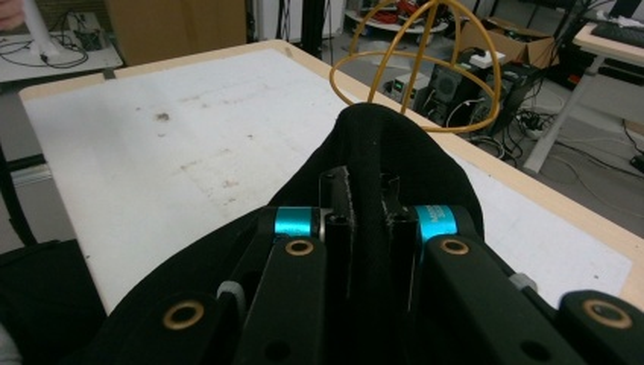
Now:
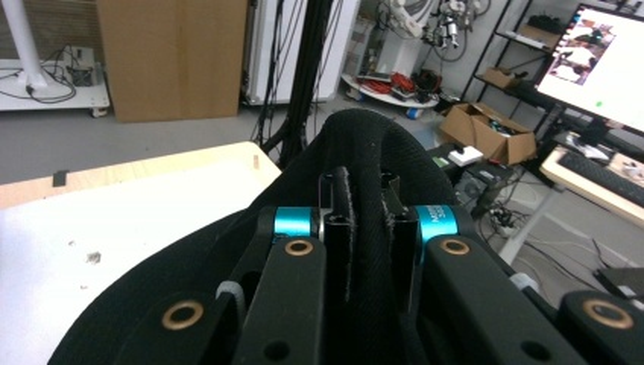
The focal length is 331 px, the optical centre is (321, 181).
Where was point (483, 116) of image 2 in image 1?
[498, 28]
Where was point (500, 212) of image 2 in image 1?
[527, 116]
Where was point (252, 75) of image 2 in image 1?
[257, 16]
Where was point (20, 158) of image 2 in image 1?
hidden
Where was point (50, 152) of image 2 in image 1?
hidden
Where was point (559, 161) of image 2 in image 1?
[593, 32]
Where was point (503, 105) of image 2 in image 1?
[518, 16]
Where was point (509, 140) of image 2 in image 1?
[529, 46]
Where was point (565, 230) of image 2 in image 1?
[596, 128]
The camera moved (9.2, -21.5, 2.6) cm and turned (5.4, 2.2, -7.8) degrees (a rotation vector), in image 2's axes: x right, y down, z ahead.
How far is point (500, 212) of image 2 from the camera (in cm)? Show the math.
Same point in image 1: (527, 116)
Lens distortion: small
Without the rotation = (527, 116) rotated by (-5.4, -2.2, 7.8) degrees = (512, 176)
Disparity in y = 176 - 212 = -36 px
Pixels from centre = 176 - 181 = -5 px
Depth = (focal length × move down - pixels from centre × move ahead) / disparity = (331 × (-21.5) - (-5) × 2.6) / (-36) = (-7116.5 - (-13)) / (-36) = -7103.5 / (-36) = 197.3 cm
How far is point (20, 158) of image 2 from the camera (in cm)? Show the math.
Same point in image 1: hidden, so can't triangulate
Estimated depth ≈ 153.5 cm
